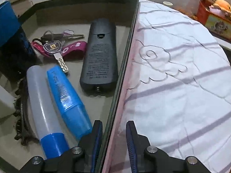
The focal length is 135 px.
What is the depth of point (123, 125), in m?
0.134
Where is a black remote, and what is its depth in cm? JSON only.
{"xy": [100, 57], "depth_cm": 15.3}
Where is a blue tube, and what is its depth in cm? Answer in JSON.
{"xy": [68, 99], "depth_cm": 12.1}
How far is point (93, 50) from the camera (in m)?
0.158
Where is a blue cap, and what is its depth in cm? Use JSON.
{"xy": [54, 146], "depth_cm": 9.5}
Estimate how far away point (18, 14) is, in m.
0.708
